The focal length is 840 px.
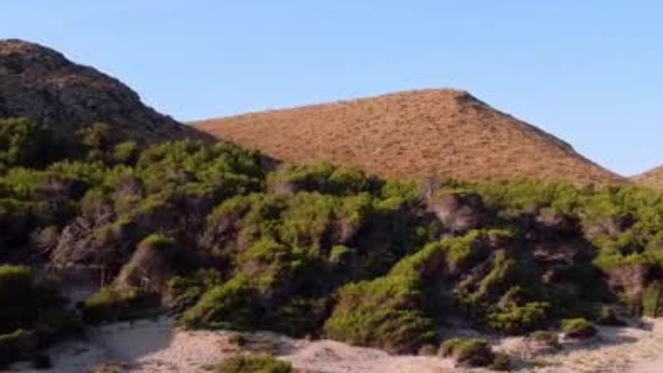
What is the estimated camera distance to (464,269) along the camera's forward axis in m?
19.8

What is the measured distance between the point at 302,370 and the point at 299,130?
35.4 m

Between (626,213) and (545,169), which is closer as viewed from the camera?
(626,213)

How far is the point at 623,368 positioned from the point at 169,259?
1006cm

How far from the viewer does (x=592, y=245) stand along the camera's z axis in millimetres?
23739

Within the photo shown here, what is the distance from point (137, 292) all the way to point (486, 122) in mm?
36352

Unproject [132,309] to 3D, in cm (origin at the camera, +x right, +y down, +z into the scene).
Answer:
(-415, 257, 1772)

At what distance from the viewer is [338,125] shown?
50.6 metres

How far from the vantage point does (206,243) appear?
20825 mm

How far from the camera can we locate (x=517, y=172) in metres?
39.7

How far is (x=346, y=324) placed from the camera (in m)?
17.5

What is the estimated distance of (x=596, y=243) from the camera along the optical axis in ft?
77.9

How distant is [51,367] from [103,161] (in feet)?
42.2

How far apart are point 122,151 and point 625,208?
16340mm

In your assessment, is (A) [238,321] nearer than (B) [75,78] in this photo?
Yes

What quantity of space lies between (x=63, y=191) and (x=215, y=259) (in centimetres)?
499

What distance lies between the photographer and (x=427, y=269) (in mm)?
19589

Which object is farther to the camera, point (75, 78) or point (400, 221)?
point (75, 78)

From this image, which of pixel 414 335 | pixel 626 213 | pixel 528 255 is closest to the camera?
pixel 414 335

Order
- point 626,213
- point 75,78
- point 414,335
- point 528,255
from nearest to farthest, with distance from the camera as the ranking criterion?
point 414,335 < point 528,255 < point 626,213 < point 75,78

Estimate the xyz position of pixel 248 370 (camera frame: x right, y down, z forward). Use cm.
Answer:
(-144, 320, 1464)

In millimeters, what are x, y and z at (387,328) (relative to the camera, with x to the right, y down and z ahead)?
(1138, 2896, 17088)

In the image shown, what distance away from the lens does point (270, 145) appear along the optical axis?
45042 millimetres
